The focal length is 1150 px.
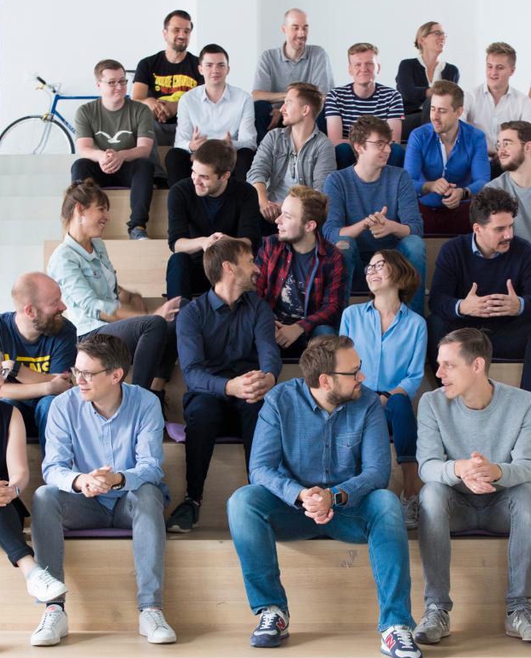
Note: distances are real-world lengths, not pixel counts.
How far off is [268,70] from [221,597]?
3.36 meters

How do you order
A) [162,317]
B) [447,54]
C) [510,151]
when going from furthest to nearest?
[447,54], [510,151], [162,317]

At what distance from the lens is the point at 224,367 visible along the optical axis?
369 cm

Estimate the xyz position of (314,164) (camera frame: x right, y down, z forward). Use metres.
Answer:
(0.21, -0.69, 4.84)

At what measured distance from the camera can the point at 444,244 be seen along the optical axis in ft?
13.3

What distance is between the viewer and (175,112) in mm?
5942

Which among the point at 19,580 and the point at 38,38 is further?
the point at 38,38

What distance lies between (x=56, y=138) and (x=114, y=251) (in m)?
3.47

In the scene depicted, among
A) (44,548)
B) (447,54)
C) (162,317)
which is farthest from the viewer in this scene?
(447,54)

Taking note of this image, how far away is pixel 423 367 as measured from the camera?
145 inches

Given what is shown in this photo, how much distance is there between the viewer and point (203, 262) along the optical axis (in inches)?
163

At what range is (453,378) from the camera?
10.5 feet

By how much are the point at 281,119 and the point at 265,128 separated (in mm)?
158

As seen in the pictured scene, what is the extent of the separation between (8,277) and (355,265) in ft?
5.01

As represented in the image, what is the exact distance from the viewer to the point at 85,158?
5.18m

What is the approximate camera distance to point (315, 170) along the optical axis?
4830 millimetres

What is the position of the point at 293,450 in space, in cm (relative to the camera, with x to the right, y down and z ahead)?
(8, 34, 320)

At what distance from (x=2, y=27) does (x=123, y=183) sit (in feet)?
11.6

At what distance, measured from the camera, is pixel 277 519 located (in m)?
3.10

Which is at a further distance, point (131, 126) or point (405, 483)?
point (131, 126)

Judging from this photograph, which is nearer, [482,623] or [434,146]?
[482,623]

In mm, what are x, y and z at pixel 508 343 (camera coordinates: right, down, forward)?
(833, 48, 3917)

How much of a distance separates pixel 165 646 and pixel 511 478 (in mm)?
1010
